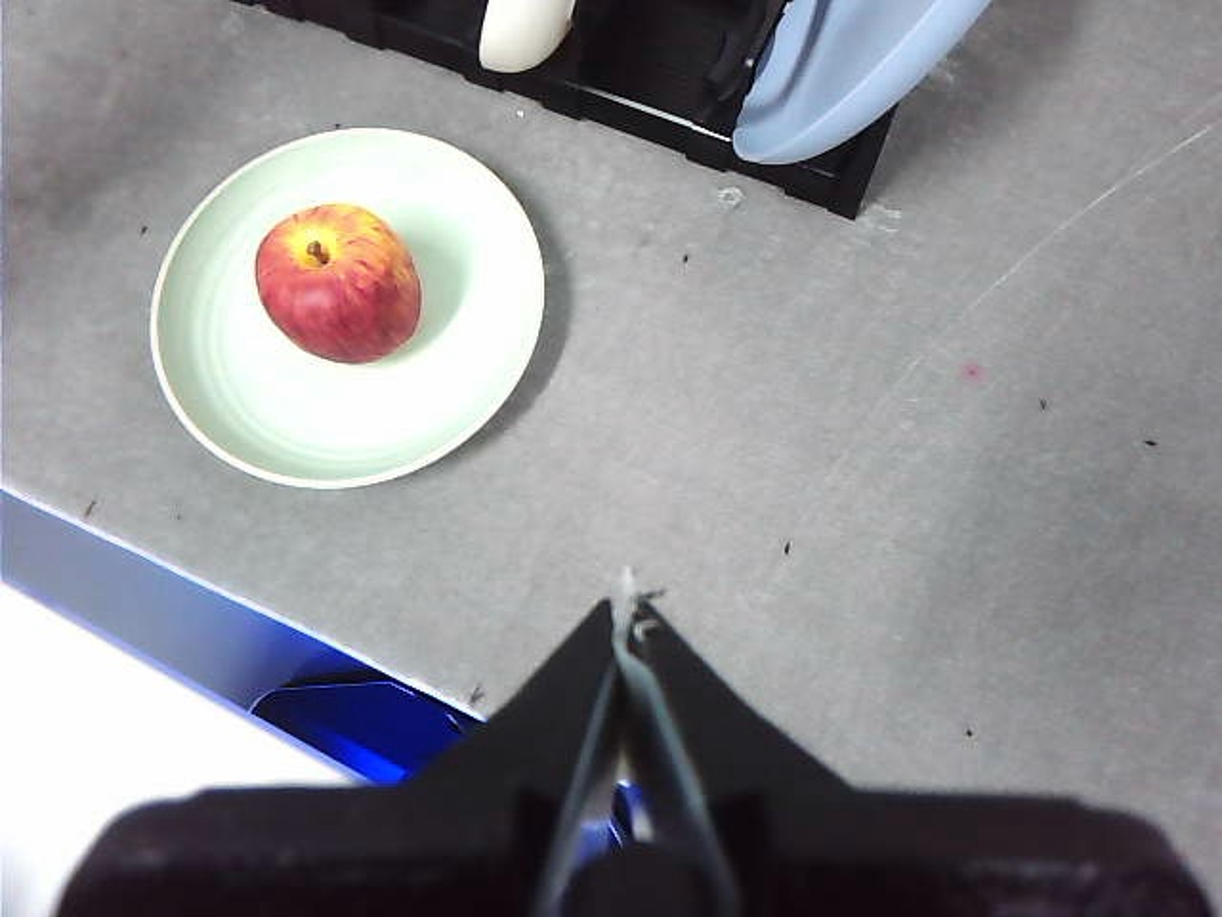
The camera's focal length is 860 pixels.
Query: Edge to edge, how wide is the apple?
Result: approximately 6.9cm
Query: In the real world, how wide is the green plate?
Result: approximately 19.7cm
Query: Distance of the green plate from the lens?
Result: approximately 43.4cm
